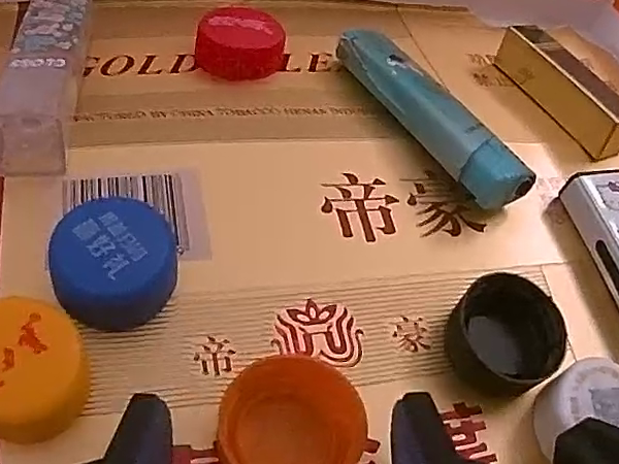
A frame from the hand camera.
If this photo were flipped vertically, top to bottom, would the orange cap located at 294,439 be on the left or right side of the blue cap located at 113,264?
A) left B) right
Answer: B) right
With y measured upward from the image's bottom edge, which of the orange cap located at 294,439 or the blue cap located at 113,264 comes first when sorting by y ascending?
A) the orange cap B) the blue cap
Answer: A) the orange cap
If a reach ended at the orange cap located at 294,439 instead of the yellow cap located at 21,369, which way must the arm go to fix it, left or right?
A) left B) right
Answer: A) left
Is it wrong to say that the upturned black cap located at 506,331 sits left of the yellow cap located at 21,369 from the camera's point of view?
A) no B) yes
Answer: B) yes
